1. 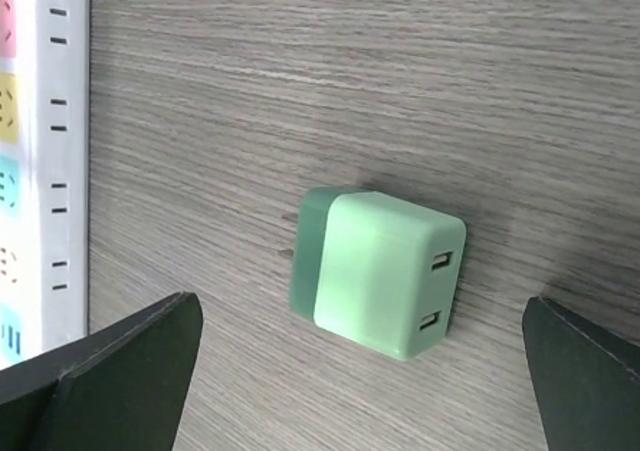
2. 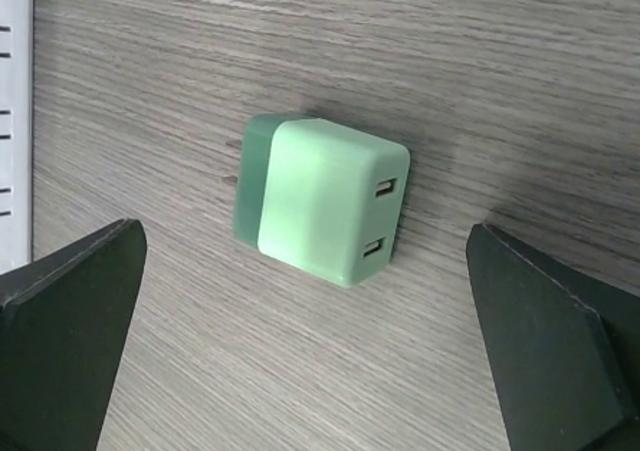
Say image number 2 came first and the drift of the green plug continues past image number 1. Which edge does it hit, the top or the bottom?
The bottom
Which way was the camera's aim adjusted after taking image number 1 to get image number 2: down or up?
Down
